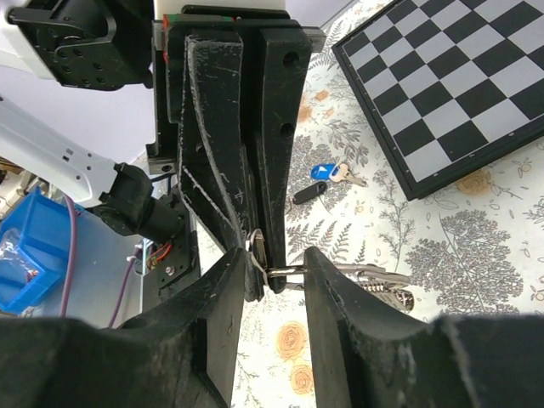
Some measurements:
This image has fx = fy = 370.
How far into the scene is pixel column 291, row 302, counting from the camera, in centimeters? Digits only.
40.5
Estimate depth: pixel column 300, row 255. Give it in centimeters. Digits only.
43.0
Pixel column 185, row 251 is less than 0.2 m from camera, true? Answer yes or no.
no
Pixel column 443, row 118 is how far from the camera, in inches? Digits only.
14.7
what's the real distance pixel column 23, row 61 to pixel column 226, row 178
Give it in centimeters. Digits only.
20.4
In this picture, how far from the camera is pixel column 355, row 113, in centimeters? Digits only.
48.5
